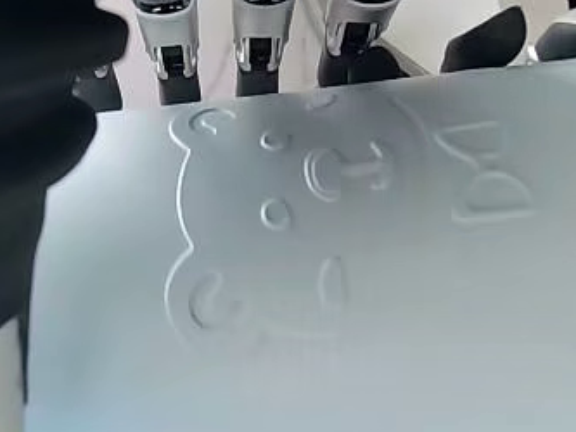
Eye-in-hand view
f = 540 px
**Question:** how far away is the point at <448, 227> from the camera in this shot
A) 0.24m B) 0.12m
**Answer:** B

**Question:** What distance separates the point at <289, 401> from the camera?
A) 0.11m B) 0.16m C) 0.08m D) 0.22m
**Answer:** A

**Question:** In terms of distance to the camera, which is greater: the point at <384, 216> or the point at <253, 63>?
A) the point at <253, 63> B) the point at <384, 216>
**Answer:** A

